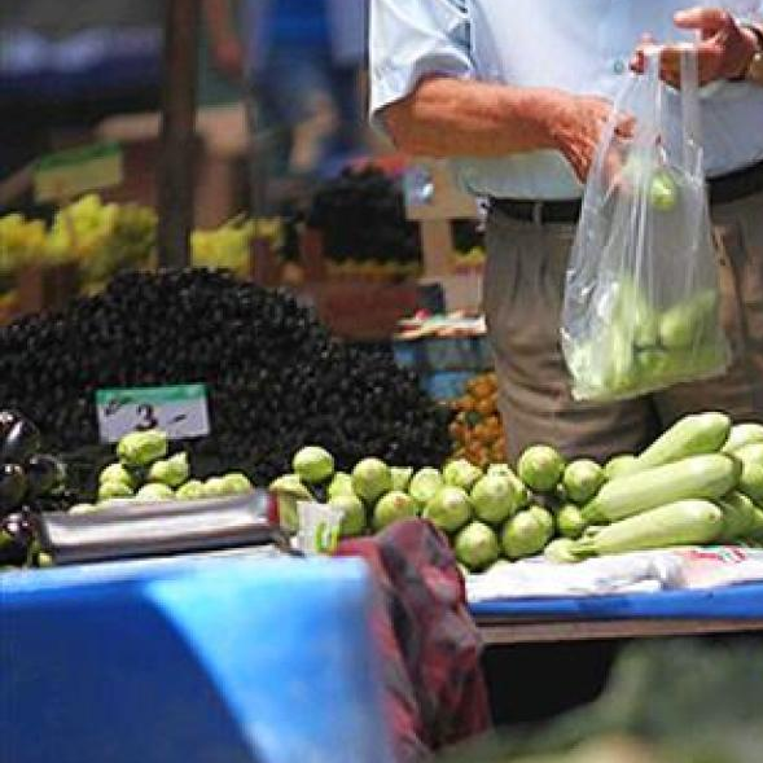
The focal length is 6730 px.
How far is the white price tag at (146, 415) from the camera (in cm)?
1153.1
